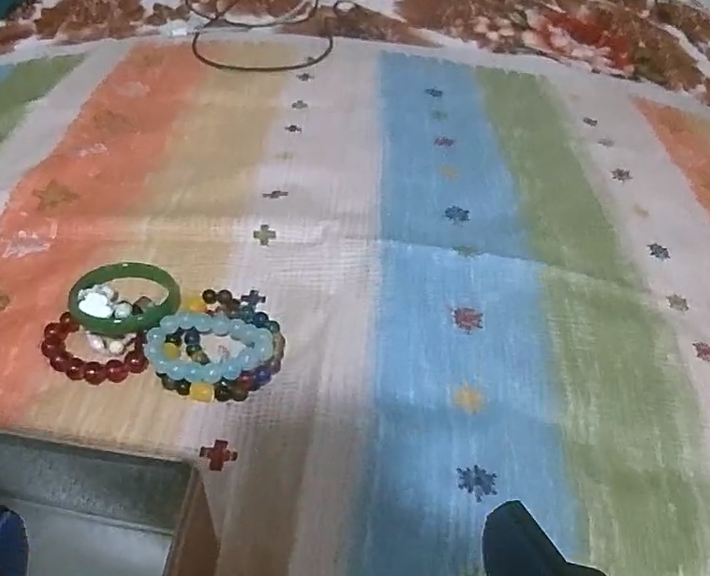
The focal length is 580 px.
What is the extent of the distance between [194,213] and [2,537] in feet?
1.226

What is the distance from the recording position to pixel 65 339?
338 millimetres

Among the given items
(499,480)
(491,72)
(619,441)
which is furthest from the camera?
(491,72)

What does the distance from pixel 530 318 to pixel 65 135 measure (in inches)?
18.47

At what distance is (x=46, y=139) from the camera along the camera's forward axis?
517 mm

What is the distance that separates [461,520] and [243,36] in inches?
26.32

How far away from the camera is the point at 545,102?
2.123ft

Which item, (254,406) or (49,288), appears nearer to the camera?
(254,406)

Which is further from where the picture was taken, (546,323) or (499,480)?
(546,323)

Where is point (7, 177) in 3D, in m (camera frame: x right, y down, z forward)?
(-0.321, -0.114, 0.468)

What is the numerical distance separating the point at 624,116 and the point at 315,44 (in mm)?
402

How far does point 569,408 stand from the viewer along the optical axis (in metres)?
0.331

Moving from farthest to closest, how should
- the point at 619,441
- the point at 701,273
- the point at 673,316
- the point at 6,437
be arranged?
the point at 701,273
the point at 673,316
the point at 619,441
the point at 6,437

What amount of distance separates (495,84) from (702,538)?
55.3 centimetres

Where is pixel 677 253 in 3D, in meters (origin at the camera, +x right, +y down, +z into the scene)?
(0.292, -0.039, 0.461)

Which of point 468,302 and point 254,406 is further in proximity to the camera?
point 468,302

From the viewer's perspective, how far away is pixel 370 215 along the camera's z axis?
445 mm

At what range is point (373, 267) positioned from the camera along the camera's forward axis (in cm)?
38.9

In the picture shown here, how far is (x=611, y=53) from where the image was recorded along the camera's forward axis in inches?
31.04

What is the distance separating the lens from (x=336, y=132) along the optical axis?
0.541 metres

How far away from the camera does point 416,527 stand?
0.264 metres

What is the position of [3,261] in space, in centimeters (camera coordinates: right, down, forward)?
(-26.6, -2.7, 38.3)

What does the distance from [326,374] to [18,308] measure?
0.219m
